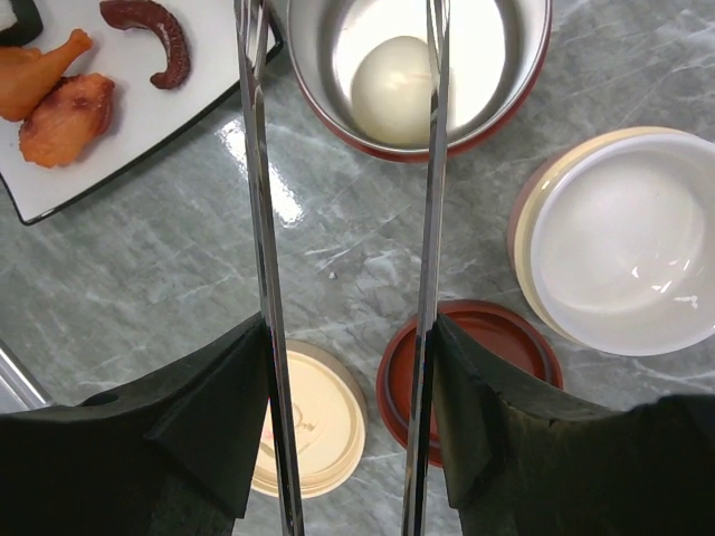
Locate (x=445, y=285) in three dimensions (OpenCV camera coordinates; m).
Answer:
(0.051, 0.013, 0.285)

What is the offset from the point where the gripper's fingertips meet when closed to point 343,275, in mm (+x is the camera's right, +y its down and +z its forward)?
(-10, -12, 145)

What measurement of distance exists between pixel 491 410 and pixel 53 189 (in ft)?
1.05

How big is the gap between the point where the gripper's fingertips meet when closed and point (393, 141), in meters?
0.10

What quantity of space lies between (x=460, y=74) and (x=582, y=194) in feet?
0.31

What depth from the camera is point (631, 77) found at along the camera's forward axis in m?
0.24

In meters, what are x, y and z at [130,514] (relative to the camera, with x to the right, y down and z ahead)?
(-0.035, 0.037, 0.064)

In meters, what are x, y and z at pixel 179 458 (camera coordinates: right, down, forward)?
(-0.032, 0.033, 0.074)

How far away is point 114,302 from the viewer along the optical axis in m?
0.32

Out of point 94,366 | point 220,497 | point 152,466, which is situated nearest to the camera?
point 152,466

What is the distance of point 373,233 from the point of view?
285 millimetres

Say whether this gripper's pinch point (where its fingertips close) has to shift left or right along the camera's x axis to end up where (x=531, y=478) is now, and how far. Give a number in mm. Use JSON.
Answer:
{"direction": "right", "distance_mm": 27}

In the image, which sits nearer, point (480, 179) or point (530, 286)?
point (530, 286)

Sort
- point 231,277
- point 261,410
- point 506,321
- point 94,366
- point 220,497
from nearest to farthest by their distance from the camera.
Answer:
point 220,497 → point 261,410 → point 506,321 → point 231,277 → point 94,366

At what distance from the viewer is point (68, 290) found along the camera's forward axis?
32.8 cm

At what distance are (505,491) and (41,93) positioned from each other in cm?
32.2

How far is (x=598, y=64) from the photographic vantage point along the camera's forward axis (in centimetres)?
24.5

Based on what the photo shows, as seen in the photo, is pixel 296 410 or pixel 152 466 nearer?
pixel 152 466

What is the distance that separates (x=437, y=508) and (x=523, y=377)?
0.28 metres

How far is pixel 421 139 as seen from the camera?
209 mm

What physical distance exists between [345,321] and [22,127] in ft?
0.78

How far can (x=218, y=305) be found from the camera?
312 mm

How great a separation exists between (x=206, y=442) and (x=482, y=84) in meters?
0.22

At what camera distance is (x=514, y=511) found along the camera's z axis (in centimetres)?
6.7

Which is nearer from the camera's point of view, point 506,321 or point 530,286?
point 530,286

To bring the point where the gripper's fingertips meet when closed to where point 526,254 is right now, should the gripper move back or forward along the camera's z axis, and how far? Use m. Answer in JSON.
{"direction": "forward", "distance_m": 0.075}

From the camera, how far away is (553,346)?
0.28 m
